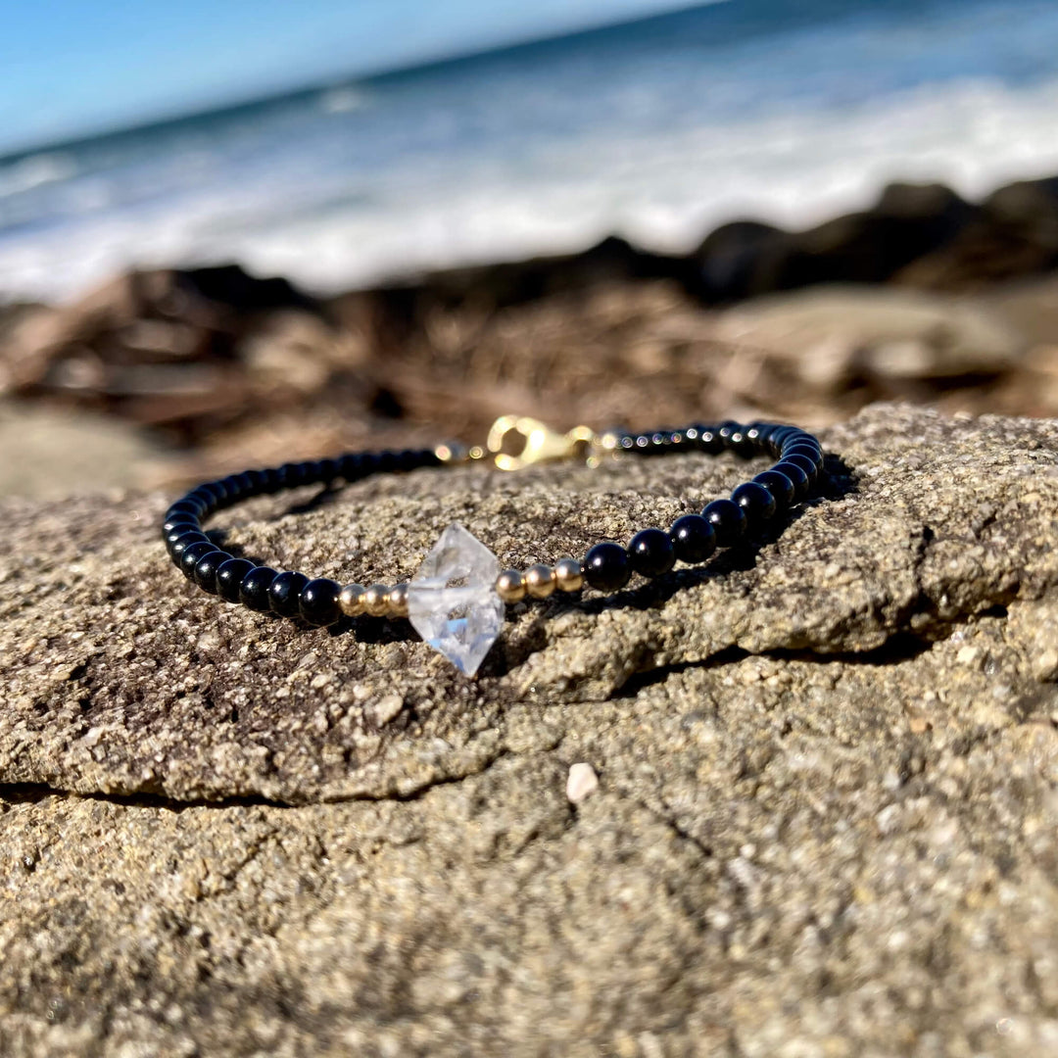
In the comparison between the gold lobster clasp and the clear quartz crystal, the closer to the camera is the clear quartz crystal.
Width-wise, the gold lobster clasp comes in at 0.5 centimetres.
The real-world width of the clear quartz crystal is close to 0.8 centimetres.
Tip to tip, the gold lobster clasp measures about 1.4 centimetres.
